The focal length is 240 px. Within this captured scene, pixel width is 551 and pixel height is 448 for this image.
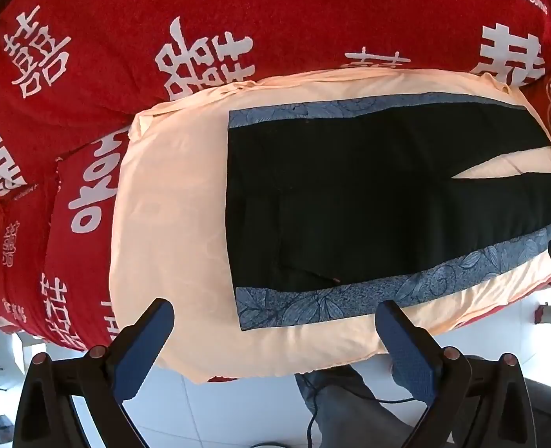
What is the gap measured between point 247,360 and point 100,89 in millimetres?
587

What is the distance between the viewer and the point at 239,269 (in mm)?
306

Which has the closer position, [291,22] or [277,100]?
[291,22]

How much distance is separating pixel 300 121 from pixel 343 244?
0.731 feet

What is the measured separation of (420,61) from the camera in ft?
1.178

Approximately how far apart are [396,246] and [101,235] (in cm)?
50.8

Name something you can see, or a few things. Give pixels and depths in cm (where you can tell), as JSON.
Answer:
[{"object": "red bedspread", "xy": [114, 30]}, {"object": "peach cloth", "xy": [169, 214], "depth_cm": 36.3}, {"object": "white tiled floor", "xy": [232, 414], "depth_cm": 68.2}]

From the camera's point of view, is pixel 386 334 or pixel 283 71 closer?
pixel 386 334

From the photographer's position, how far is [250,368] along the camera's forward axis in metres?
0.316

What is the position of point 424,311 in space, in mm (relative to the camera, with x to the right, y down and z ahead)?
(223, 128, 295)

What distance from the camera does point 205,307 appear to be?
317 millimetres

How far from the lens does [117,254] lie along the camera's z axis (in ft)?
1.157

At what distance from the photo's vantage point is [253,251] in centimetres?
30.7

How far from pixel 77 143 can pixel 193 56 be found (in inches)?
15.87

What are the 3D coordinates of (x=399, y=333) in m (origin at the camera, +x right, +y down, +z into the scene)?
(0.050, 0.044, 0.081)

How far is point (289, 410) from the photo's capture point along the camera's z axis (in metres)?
0.670

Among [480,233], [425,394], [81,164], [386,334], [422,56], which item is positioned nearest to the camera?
[425,394]

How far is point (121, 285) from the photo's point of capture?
13.33 inches
